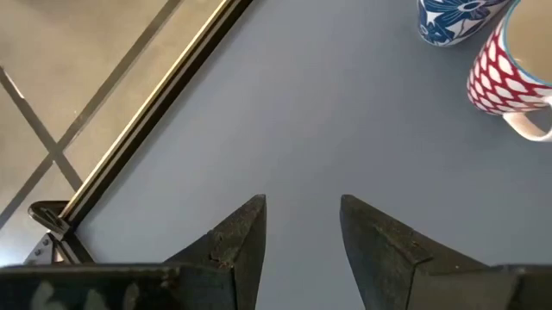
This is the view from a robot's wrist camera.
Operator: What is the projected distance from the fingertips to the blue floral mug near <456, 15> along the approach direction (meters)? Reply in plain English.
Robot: 0.182 m along the approach axis.
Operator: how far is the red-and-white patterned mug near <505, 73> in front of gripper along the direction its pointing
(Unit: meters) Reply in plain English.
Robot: I'd say 0.123 m.
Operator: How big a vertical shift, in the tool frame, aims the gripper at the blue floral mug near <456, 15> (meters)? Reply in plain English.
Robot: 0.091 m up in the tool frame.
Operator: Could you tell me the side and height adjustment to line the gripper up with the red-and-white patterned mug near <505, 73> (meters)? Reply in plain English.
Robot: Translate 0.162 m right and 0.044 m up.
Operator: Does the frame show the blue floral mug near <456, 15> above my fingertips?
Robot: Yes.
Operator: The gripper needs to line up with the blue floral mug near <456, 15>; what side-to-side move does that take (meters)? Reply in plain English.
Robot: From here, 0.150 m right.
